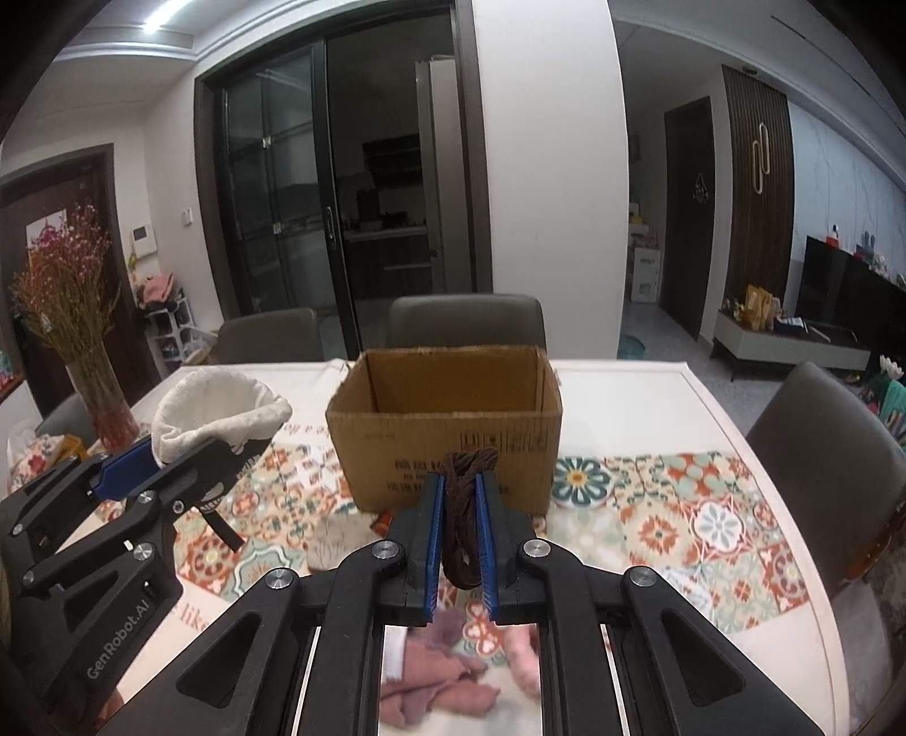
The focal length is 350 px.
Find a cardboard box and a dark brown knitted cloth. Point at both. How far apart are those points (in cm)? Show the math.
Cardboard box: at (397, 435), depth ≈ 32.5 cm
Dark brown knitted cloth: at (460, 469), depth ≈ 12.8 cm
Offset in the image plane ≈ 6.0 cm
Depth offset = 32.5 − 12.8 = 19.7 cm
Distance = √(offset in the image plane² + depth offset²) = √(6.0² + 19.7²) = 20.6 cm
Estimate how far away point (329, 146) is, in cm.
125.6
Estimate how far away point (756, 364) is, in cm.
175.6
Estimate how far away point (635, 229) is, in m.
3.092
